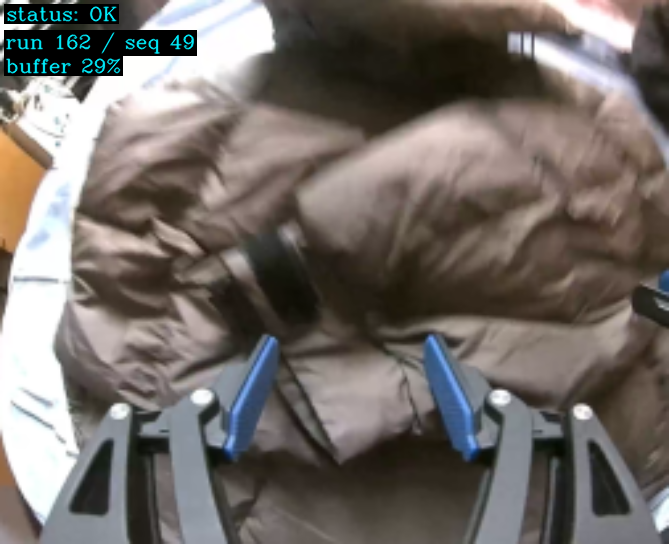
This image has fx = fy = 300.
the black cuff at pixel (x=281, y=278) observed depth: 150 millimeters.
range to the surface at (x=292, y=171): 185 millimeters.
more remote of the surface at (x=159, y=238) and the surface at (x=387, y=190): The surface at (x=159, y=238).
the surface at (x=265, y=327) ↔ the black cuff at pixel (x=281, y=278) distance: 32 millimeters.
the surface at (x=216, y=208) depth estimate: 185 millimeters.
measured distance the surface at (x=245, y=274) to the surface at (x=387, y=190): 84 millimeters.
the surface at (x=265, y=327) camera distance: 161 millimeters.
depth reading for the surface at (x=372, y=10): 142 millimeters.
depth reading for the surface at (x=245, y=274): 149 millimeters.
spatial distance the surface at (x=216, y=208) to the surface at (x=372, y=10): 174 millimeters.
